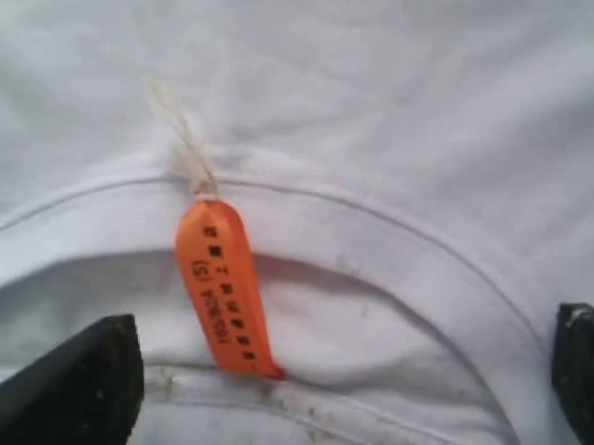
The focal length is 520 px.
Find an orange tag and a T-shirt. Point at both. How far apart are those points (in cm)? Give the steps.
Orange tag: pixel (214, 252), depth: about 12.2 cm
T-shirt: pixel (449, 154), depth: about 13.2 cm
Difference in the image plane: about 6.1 cm
Depth difference = 13.2 - 12.2 = 1.0 cm
Total distance = sqrt(difference in the image plane^2 + depth difference^2) = sqrt(6.1^2 + 1.0^2) = 6.2 cm
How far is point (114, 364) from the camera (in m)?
0.11
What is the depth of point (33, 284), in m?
0.14
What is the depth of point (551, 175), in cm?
13.0
